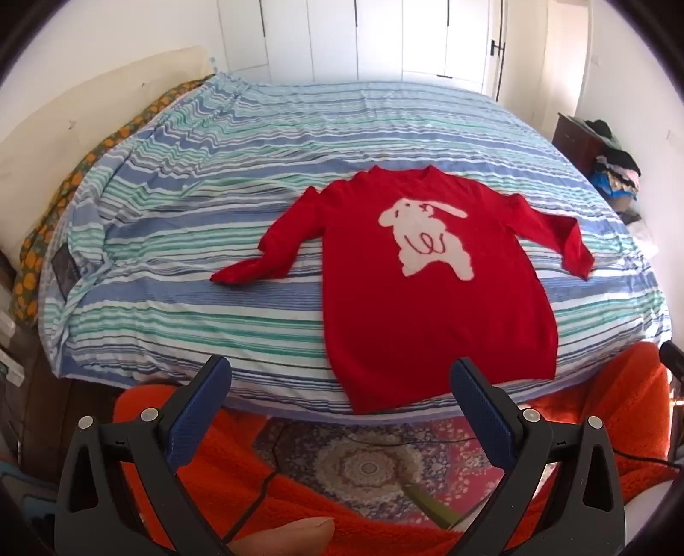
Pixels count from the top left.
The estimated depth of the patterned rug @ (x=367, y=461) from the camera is 58 centimeters.
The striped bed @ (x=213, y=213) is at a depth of 50 centimeters.
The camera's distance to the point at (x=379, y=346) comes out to 31 centimeters.
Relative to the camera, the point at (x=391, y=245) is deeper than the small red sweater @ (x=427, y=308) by 8 centimeters.
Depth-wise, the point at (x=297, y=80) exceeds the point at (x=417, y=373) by 152 centimeters.
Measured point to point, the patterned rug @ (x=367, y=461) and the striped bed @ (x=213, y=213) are 72 centimeters apart.
